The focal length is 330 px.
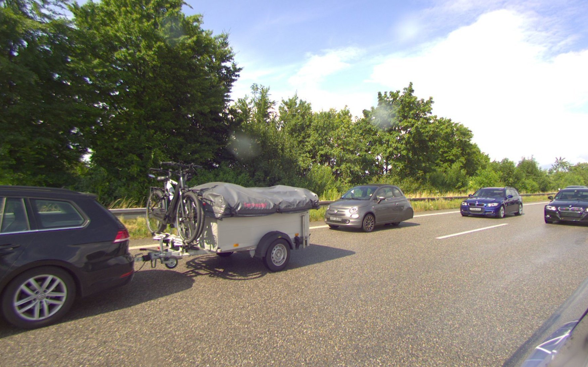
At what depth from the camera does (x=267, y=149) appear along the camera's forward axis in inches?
681

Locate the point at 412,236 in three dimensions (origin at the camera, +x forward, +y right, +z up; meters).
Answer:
(9.52, 3.35, -1.44)

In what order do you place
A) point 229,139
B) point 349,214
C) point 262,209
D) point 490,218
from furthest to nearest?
point 229,139
point 490,218
point 349,214
point 262,209

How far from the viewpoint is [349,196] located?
452 inches

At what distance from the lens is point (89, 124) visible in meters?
11.5

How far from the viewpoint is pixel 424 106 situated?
2489 cm

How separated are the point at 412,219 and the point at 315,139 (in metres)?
11.3

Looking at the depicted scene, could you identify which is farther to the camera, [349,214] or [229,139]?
[229,139]

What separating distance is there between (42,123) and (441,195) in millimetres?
22347

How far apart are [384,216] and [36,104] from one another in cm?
1167

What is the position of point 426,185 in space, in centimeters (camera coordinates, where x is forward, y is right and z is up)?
(2655, 1039, -13)

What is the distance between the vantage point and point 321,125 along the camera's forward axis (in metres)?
23.7

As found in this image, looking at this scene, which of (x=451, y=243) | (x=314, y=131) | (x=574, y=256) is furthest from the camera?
(x=314, y=131)

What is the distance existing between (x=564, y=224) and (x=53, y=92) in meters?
18.9

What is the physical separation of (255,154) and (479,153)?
3985 centimetres

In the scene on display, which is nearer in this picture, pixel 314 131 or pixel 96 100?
pixel 96 100

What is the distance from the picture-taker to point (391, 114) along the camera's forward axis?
2603cm

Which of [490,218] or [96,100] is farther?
[490,218]

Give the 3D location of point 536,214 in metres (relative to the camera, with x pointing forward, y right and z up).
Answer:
(17.06, 12.07, -1.47)

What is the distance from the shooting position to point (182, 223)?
17.9ft

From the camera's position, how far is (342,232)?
10.2 metres

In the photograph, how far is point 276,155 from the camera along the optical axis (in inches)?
692

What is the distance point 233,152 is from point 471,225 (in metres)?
14.7
